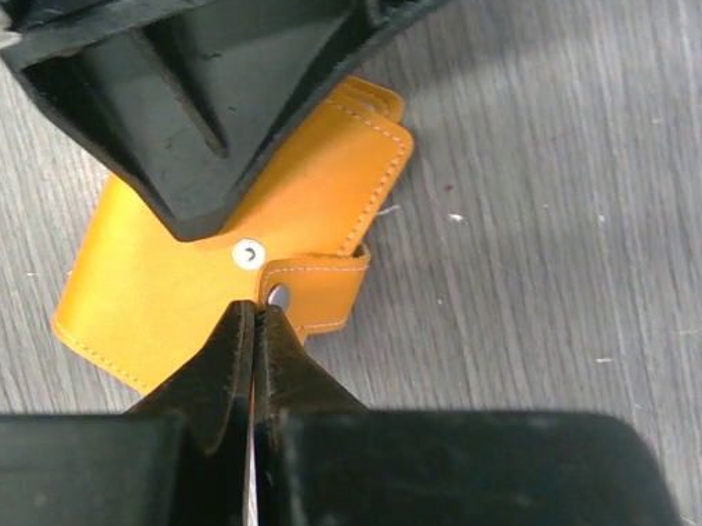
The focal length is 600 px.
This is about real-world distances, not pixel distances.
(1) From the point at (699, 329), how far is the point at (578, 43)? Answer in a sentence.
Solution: The vector from the point at (699, 329) to the point at (578, 43) has a length of 9.1 cm.
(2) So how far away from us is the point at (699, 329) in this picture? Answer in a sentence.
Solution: The point at (699, 329) lies at roughly 19.2 cm from the camera.
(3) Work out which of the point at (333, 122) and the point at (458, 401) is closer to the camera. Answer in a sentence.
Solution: Of the point at (333, 122) and the point at (458, 401), the shallower in depth is the point at (333, 122).
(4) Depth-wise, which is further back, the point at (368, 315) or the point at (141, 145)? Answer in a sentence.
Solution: Out of the point at (368, 315) and the point at (141, 145), the one further from the camera is the point at (368, 315).
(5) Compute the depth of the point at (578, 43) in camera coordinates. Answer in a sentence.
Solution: The z-distance from the camera to the point at (578, 43) is 17.8 cm.
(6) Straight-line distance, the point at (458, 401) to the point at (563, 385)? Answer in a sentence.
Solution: The distance from the point at (458, 401) to the point at (563, 385) is 3.2 cm.
